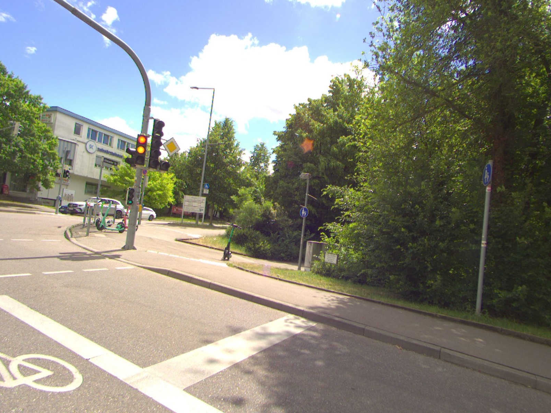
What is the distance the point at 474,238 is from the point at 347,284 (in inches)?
145

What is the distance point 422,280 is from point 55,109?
42.4m

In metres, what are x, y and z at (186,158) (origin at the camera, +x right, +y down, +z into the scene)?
(-6.84, -3.51, 26.12)

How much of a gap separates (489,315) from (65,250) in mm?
10150

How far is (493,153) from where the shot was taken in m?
8.77

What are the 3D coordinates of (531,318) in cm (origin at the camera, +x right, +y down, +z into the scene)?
(537, 227, 709)

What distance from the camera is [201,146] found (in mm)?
26800

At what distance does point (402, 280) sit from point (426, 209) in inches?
69.1

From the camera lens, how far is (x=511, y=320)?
23.8 ft

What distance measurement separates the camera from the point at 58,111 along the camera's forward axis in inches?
1485

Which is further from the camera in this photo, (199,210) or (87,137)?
(87,137)

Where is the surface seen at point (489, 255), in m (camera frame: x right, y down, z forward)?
(4.40, 0.98, 6.99)

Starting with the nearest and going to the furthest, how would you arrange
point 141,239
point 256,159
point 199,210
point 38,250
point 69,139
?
point 38,250, point 141,239, point 199,210, point 256,159, point 69,139

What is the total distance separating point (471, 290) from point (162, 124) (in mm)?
8891

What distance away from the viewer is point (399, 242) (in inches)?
320

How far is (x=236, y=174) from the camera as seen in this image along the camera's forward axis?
26783 millimetres

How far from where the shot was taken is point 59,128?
38163 mm

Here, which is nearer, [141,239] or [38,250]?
[38,250]

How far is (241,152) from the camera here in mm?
26647

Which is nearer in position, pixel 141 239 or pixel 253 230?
pixel 141 239

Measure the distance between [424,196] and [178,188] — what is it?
48.9 metres

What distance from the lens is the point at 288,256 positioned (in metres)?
20.1

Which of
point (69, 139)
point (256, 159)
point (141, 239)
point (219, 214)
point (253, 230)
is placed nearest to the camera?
point (141, 239)
